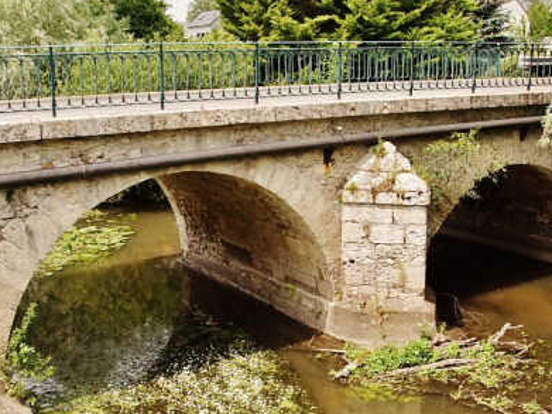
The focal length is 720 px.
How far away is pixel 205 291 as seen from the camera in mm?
12322

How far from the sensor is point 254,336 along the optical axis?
10.1 meters

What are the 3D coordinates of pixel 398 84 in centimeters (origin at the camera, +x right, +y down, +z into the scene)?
(225, -224, 1325)

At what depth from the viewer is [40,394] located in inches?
325

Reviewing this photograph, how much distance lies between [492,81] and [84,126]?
8.09m

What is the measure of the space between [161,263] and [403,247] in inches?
240

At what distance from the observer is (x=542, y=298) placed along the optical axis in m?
11.7

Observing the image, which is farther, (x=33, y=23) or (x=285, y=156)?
(x=33, y=23)

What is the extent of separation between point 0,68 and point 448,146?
8.99 meters

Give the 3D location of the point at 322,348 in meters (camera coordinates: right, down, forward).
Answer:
(0.62, 1.89, 9.54)

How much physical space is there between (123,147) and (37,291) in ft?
18.0

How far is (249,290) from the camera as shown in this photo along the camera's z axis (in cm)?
1200

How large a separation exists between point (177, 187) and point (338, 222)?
3.93 metres

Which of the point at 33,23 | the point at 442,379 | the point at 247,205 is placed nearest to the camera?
the point at 442,379

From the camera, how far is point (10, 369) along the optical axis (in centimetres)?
719

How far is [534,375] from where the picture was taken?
28.7ft

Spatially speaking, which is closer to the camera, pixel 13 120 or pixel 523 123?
pixel 13 120

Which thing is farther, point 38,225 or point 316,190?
point 316,190

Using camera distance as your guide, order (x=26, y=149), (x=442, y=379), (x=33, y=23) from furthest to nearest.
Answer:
(x=33, y=23) > (x=442, y=379) > (x=26, y=149)

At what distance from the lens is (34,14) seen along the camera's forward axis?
15074mm

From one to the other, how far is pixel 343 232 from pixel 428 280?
3.85 meters

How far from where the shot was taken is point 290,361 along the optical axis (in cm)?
927

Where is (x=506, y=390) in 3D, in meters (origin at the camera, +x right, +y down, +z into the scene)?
(2.67, 2.14, 8.32)
